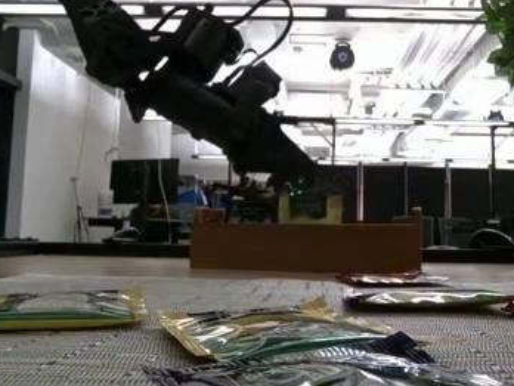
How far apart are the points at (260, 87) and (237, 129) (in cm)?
4.7
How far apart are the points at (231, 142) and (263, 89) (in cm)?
8.2
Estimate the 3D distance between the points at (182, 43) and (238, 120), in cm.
15.5
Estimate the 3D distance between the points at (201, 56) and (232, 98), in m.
0.059
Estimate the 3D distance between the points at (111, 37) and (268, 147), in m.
0.191
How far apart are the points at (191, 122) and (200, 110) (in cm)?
1.6
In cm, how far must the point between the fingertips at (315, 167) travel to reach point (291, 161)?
3.5
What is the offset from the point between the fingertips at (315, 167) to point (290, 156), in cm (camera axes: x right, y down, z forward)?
-2.8, -1.2, -2.2
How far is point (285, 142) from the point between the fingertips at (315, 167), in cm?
4.7
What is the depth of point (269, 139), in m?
0.531
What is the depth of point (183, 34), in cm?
55.4
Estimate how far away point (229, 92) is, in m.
0.532
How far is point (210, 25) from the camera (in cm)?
55.3
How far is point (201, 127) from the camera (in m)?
0.530
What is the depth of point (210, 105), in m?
0.523
